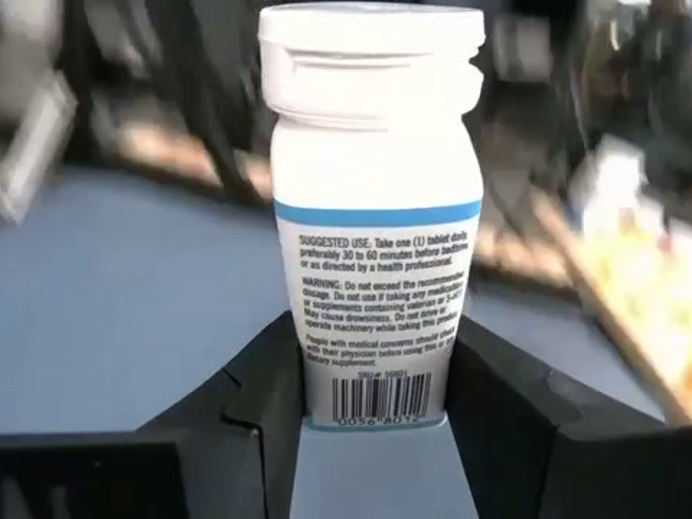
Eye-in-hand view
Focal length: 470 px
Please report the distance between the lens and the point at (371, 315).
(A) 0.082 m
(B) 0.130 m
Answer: A
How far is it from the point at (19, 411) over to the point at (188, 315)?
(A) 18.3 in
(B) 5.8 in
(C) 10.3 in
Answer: B
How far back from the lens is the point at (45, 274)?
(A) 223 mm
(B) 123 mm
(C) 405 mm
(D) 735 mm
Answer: C
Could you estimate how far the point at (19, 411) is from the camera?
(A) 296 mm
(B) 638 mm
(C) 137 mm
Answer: A
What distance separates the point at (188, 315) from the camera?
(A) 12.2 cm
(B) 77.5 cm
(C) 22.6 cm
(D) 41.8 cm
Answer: D
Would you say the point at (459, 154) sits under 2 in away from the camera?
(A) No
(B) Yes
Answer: A
